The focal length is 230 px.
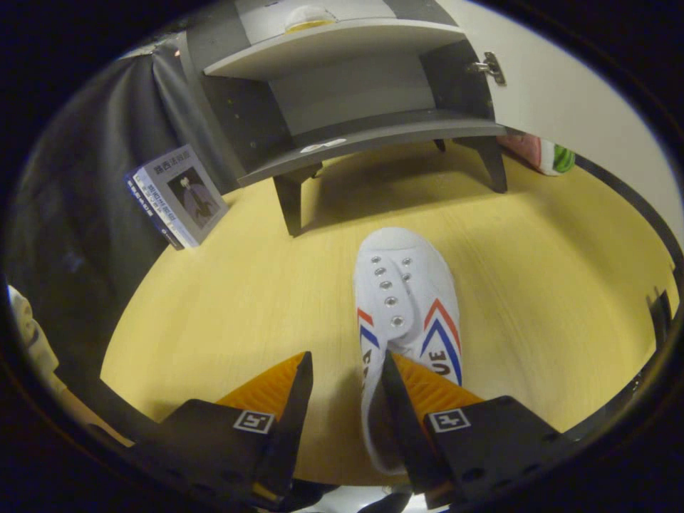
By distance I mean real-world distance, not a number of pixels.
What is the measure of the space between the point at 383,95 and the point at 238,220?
0.451 m

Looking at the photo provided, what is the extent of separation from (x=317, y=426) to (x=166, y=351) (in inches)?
10.60

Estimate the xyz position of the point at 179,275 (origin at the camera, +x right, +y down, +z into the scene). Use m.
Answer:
(-0.330, 0.039, 0.391)

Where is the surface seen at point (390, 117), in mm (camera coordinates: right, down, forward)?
(80, -280, 335)

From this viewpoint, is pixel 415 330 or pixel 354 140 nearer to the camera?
pixel 415 330

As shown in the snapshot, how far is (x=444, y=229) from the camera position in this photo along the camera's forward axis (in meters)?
0.267

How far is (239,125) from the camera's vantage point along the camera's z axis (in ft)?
0.792

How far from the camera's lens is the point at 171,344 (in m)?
0.258

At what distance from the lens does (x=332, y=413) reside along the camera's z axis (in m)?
0.151

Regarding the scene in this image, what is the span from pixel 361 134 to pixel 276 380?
29.8 cm

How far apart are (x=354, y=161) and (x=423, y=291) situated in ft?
1.515

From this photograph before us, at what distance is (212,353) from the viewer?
229 mm

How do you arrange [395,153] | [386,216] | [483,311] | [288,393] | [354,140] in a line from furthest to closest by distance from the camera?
[395,153] → [386,216] → [354,140] → [483,311] → [288,393]

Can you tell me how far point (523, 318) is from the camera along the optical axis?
15.7 cm

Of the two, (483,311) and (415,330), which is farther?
(483,311)

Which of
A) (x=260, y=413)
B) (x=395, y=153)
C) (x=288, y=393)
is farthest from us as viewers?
(x=395, y=153)

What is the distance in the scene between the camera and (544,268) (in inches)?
7.09

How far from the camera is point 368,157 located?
51.5cm

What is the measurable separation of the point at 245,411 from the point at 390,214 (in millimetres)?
307

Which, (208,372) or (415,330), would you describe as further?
(208,372)

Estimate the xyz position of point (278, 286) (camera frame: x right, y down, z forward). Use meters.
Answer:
(-0.080, 0.042, 0.281)

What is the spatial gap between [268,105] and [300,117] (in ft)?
0.319

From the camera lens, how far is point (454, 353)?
129 millimetres
